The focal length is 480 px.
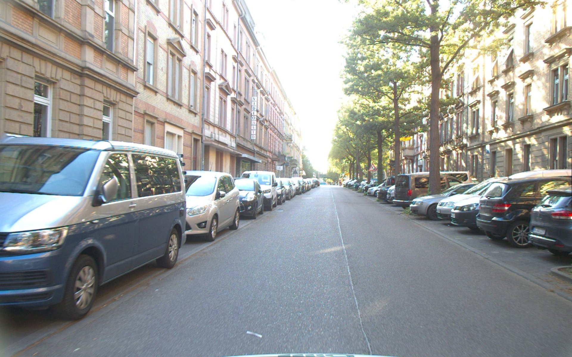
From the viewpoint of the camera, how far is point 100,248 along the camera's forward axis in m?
5.41

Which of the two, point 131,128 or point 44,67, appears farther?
point 131,128

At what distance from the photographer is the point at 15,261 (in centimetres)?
447

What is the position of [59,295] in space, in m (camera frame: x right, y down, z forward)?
(-2.28, 1.13, 4.75)

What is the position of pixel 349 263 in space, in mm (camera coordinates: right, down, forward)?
(1094, 1561, 8990)

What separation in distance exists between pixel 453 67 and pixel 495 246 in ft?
54.7

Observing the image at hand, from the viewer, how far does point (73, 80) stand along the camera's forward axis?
15.1m

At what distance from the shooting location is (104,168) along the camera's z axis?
225 inches

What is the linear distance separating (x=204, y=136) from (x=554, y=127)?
2009cm

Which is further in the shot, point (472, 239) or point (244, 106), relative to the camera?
point (244, 106)

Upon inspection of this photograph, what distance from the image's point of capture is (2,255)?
4.50m

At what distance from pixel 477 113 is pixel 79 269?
126ft

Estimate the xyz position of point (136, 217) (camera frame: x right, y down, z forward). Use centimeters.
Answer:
(-206, 54, 646)

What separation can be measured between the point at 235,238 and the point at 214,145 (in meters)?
20.9

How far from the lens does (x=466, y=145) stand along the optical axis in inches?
1629

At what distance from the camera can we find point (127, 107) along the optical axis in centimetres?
1894

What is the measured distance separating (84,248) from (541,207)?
28.5ft

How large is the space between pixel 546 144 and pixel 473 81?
15040mm

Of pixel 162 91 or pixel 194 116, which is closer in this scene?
pixel 162 91

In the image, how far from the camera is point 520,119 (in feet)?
96.7

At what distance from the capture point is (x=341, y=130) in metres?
71.1

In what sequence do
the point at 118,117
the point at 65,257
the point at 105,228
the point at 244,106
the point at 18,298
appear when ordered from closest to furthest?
the point at 18,298, the point at 65,257, the point at 105,228, the point at 118,117, the point at 244,106

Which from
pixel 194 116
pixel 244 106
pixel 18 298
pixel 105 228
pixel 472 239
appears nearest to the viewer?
pixel 18 298
